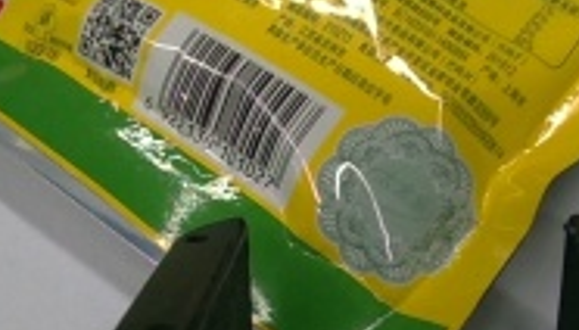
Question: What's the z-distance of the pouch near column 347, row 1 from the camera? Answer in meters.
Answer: 0.131 meters

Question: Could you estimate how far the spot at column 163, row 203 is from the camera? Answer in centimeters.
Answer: 11.6 centimeters

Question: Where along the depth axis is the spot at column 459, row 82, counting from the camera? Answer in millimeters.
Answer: 123 millimeters

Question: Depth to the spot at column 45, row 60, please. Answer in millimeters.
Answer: 144 millimeters

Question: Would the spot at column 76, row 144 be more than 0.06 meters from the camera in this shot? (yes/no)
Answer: yes

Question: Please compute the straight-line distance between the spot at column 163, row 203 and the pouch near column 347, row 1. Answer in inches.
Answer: 2.0 inches

